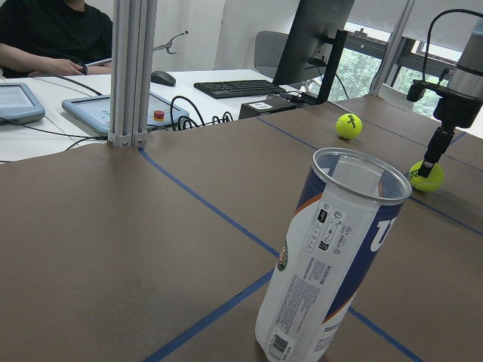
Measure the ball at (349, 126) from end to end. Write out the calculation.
Real size ≈ 6.9 cm
Edges: (349, 113), (349, 139)
Apparent size = 139 - 113 = 26 px
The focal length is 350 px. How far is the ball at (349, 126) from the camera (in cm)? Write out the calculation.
Depth = focal length * real size / apparent size = 350 * 6.9 / 26 = 92.9 cm
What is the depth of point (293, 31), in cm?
110.2
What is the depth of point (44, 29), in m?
1.480
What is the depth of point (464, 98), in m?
0.638
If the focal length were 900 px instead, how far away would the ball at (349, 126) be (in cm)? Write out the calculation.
Depth = focal length * real size / apparent size = 900 * 6.9 / 26 = 238.8 cm
